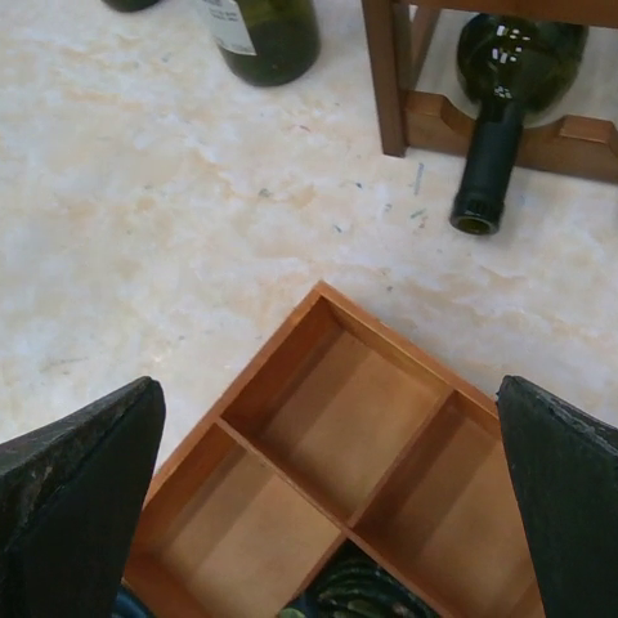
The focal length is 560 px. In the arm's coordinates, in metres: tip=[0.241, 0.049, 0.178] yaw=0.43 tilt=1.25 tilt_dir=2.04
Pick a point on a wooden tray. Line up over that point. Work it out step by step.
Wooden tray: pixel (340, 451)
Going straight down, the gripper lands at: (375, 463)
Offset right in the image ≈ -0.019 m
Offset up in the image ≈ 0.007 m
Image right, in the arm's axes = (cos(yaw), sin(yaw)) = (cos(0.43), sin(0.43)) = (0.909, 0.417)
Image up, in the arm's axes = (-sin(yaw), cos(yaw)) = (-0.417, 0.909)
Move = offset right × image right + offset up × image up = -0.019 × (0.909, 0.417) + 0.007 × (-0.417, 0.909) = (-0.020, -0.002) m
Target = tip + move = (0.241, 0.049) + (-0.020, -0.002) = (0.221, 0.047) m
Length of the move = √((-0.020)² + (-0.002)²) = 0.02010 m
Lined up before moving (within 0.02 m)? 0.02010 ≥ 0.02, so no
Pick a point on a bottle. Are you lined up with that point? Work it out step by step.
Bottle: pixel (264, 31)
Going straight down, the gripper lands at: (375, 463)
Offset right in the image ≈ -0.063 m
Offset up in the image ≈ 0.262 m
Image right, in the arm's axes = (cos(yaw), sin(yaw)) = (cos(0.43), sin(0.43)) = (0.909, 0.417)
Image up, in the arm's axes = (-sin(yaw), cos(yaw)) = (-0.417, 0.909)
Move = offset right × image right + offset up × image up = -0.063 × (0.909, 0.417) + 0.262 × (-0.417, 0.909) = (-0.167, 0.212) m
Target = tip + move = (0.241, 0.049) + (-0.167, 0.212) = (0.074, 0.261) m
Length of the move = √((-0.167)² + 0.212²) = 0.270 m
Lined up (within 0.02 m)? 0.270 ≥ 0.02, so no
